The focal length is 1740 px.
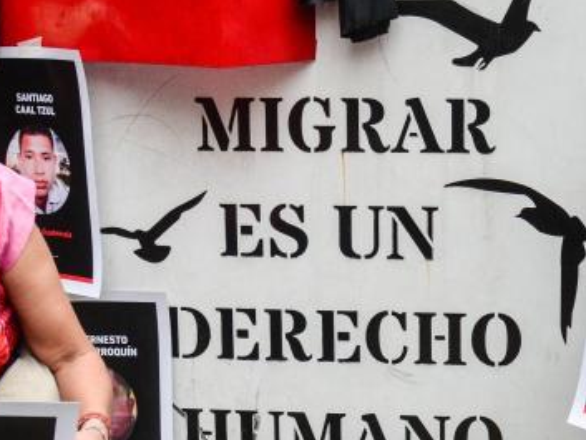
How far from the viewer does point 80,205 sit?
4269mm

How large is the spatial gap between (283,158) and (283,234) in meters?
0.19

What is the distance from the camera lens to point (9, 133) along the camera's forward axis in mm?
4308

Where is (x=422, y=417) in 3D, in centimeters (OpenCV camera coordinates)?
(31, 48, 420)

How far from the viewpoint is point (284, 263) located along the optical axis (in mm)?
4241

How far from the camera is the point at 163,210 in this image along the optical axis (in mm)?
4299

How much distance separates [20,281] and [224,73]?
1.35 metres

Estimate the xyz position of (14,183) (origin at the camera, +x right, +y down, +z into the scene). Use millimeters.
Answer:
(-470, -61, 3032)

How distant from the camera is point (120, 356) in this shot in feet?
13.9

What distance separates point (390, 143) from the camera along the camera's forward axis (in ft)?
13.5

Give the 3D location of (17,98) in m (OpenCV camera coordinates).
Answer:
(-0.66, -0.29, 4.29)

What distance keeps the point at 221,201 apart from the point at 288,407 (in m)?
0.53

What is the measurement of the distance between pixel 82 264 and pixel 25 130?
1.16 feet

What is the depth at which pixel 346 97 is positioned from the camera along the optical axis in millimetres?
4135

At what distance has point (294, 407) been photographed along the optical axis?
428 cm

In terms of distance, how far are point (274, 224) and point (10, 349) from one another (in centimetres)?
135

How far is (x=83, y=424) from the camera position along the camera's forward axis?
2907 mm

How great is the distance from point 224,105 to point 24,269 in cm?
135
